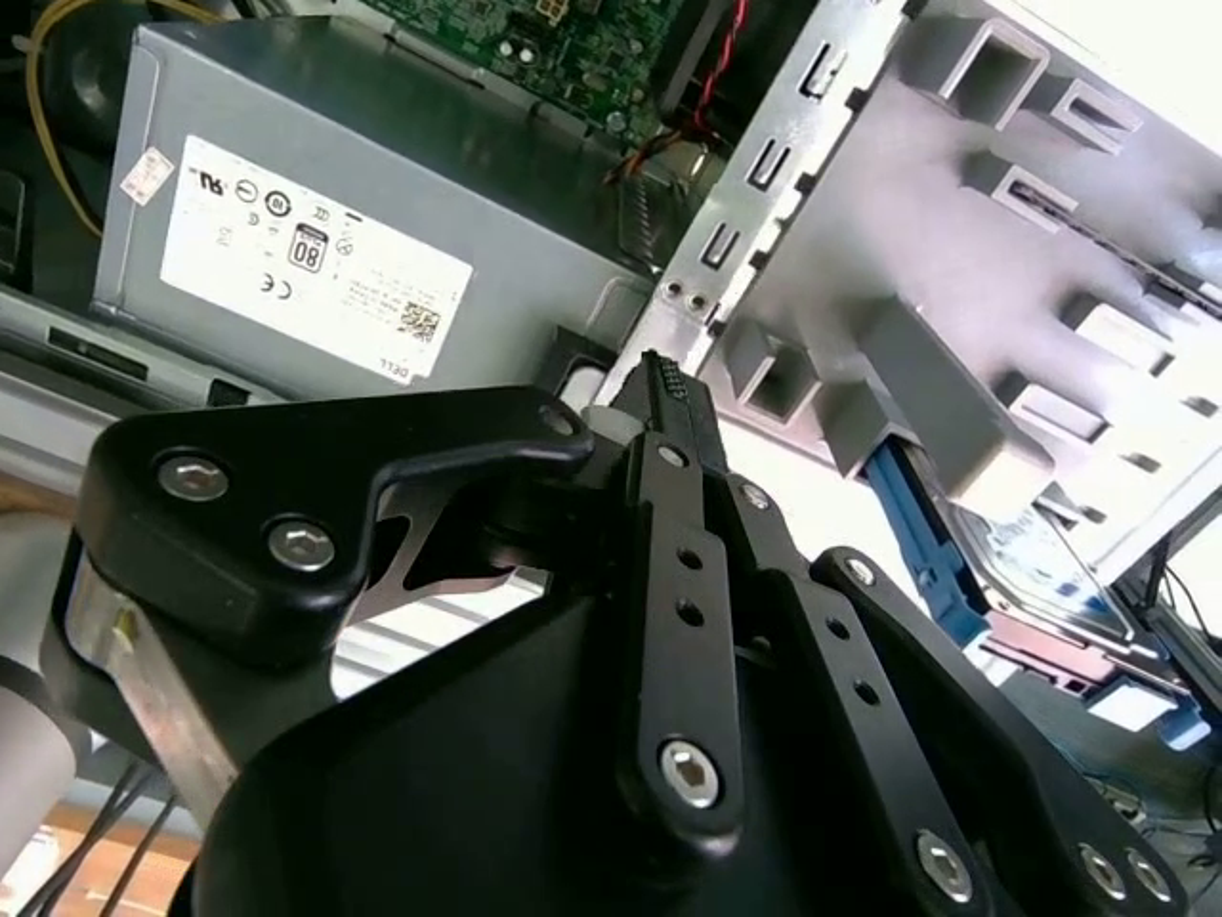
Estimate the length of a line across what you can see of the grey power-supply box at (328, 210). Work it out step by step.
Actual size ≈ 13.8 cm
Endpoints: (116, 175), (638, 262)
Apparent size = sqrt((638 - 116)^2 + (262 - 175)^2) = 529 px
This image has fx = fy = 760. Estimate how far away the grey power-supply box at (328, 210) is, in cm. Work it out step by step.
Distance = focal length * actual size / apparent size = 760 * 13.8 / 529 = 19.8 cm
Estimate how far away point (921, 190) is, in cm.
33.6
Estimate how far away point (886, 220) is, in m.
0.344
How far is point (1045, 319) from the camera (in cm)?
36.4
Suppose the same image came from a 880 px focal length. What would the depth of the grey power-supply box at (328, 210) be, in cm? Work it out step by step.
Distance = focal length * actual size / apparent size = 880 * 13.8 / 529 = 23.0 cm
